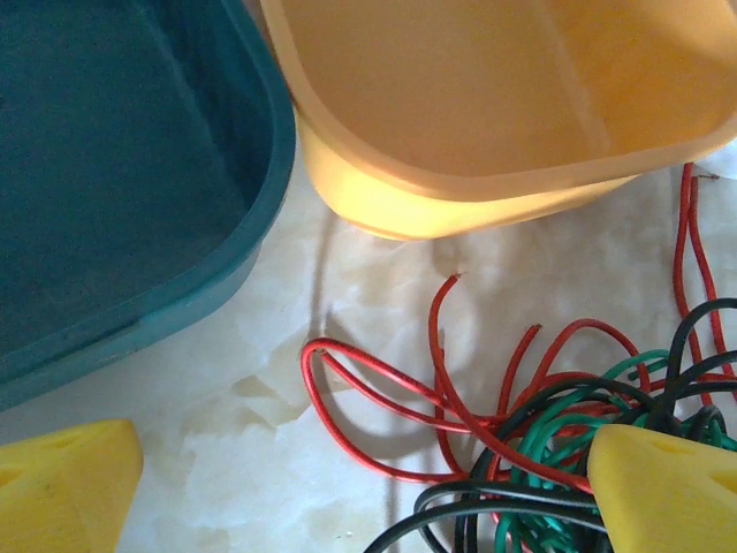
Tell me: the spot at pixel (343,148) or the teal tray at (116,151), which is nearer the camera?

The spot at pixel (343,148)

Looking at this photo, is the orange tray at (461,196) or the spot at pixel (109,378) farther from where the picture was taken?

The spot at pixel (109,378)

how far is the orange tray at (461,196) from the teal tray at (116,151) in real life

~0.133 m

